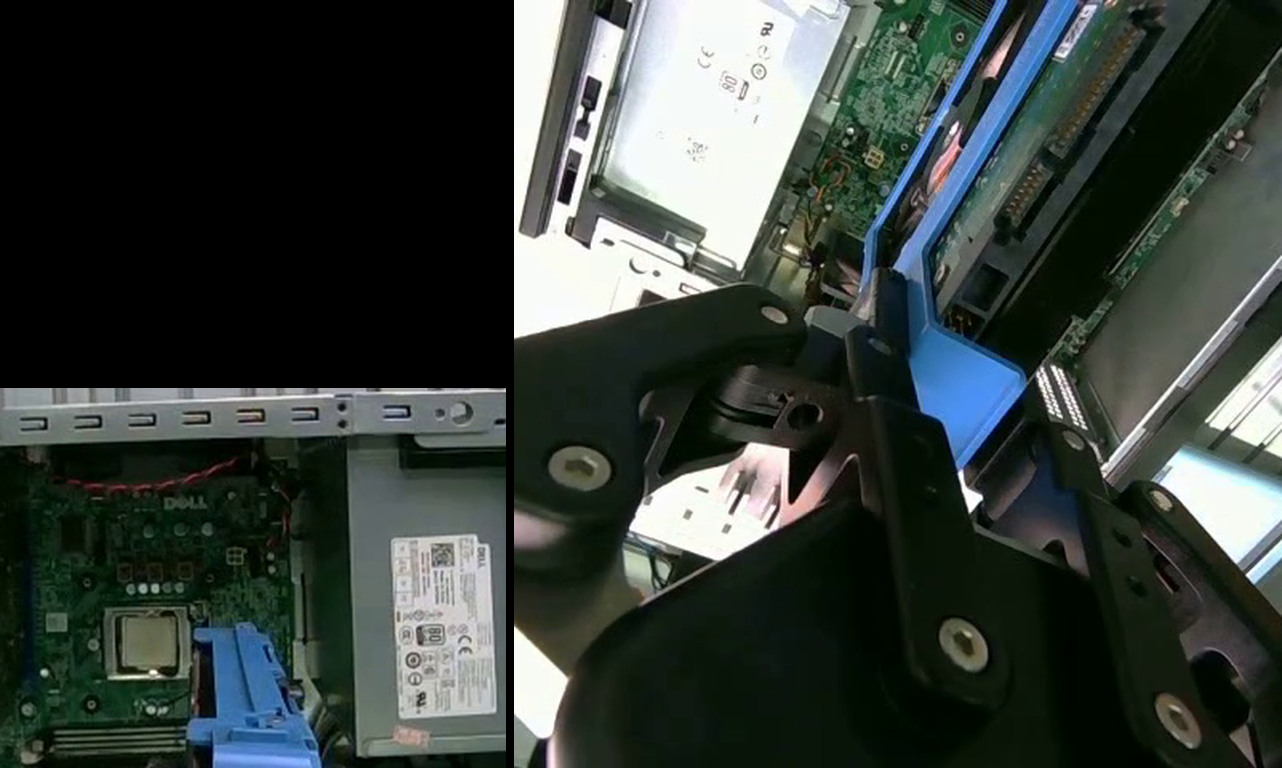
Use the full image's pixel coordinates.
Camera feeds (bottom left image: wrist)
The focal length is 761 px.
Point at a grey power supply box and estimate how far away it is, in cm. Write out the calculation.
Pixel: (447, 619)
Endpoints: (415, 469), (430, 749)
Size in pixels = sqrt((430 - 415)^2 + (749 - 469)^2) = 280 px
Physical size ≈ 12.0 cm
Depth = focal length * physical size / size in pixels = 761 * 12.0 / 280 = 32.6 cm
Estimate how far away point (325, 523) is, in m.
0.394
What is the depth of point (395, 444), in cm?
32.3
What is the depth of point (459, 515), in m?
0.324
